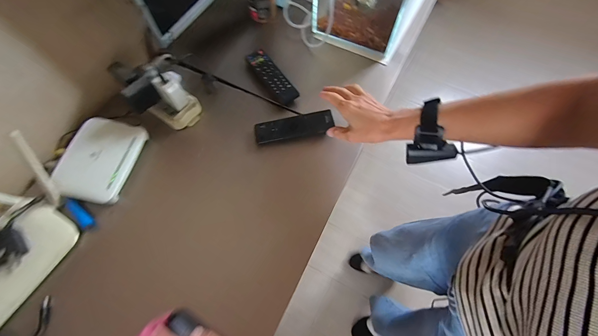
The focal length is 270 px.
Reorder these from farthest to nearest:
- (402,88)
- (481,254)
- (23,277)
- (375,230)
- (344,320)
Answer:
(402,88) > (375,230) > (344,320) > (23,277) > (481,254)

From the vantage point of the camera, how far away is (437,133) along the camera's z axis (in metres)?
0.367

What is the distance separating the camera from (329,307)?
1.097m

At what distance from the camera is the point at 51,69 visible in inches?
17.85

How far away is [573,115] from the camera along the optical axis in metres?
0.271

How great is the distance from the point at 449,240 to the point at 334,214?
2.368ft

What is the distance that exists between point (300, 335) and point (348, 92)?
96.5 cm

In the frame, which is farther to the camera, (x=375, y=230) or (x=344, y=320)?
(x=375, y=230)

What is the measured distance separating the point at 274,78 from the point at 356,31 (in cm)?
21.5

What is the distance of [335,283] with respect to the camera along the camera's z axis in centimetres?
112.3

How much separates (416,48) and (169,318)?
5.724ft

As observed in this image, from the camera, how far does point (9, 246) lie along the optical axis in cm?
42.0

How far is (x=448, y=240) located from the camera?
51.6cm

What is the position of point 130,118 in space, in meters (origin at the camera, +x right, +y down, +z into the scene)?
(-0.328, -0.097, 0.533)

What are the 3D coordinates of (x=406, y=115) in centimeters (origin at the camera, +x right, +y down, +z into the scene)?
(15.6, -7.7, 39.8)

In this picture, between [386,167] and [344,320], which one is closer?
[344,320]

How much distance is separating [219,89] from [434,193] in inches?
40.41

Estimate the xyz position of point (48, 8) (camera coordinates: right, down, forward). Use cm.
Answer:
(-38.6, -24.5, 42.2)

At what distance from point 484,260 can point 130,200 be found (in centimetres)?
56.6

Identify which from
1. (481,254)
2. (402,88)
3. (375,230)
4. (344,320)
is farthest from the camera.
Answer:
(402,88)

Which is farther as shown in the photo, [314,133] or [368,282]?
[368,282]

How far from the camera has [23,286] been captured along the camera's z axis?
41.5cm

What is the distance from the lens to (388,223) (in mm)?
1227
